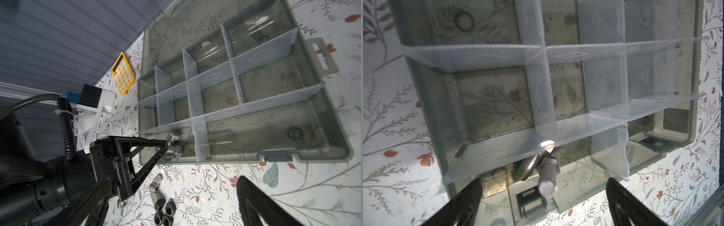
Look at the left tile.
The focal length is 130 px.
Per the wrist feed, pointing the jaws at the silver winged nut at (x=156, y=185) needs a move down.
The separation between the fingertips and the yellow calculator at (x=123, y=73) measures four hundred thirty-four millimetres.
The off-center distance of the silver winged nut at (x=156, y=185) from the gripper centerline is thirty-seven millimetres left.
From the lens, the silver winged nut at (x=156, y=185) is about two hundred eighty-five millimetres away.
